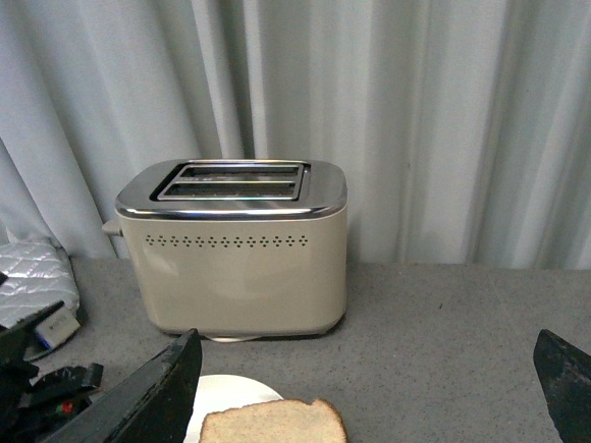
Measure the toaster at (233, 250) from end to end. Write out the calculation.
Physical span ≈ 23.4 cm
Edges: (128, 250), (345, 250)
Apparent span = 345 − 128 = 217 px
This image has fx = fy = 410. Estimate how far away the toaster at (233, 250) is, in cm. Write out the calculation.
Depth = focal length × physical span / apparent span = 410 × 23.4 / 217 = 44.2 cm
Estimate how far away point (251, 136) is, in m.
0.599
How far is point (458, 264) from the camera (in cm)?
65.1
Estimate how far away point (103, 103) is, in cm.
56.0
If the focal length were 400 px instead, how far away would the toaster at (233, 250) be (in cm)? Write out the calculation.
Depth = focal length × physical span / apparent span = 400 × 23.4 / 217 = 43.1 cm
